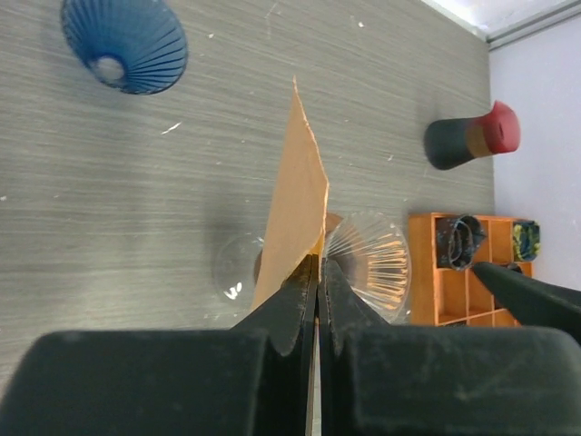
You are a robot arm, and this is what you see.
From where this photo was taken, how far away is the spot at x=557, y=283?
~73.6 centimetres
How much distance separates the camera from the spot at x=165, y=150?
~41.8 centimetres
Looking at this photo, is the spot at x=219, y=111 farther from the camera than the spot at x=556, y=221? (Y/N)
N
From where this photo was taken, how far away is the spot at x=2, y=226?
~33.8 centimetres
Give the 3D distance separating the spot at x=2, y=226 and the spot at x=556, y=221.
~86.8 centimetres
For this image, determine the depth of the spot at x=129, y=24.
~34.6 centimetres
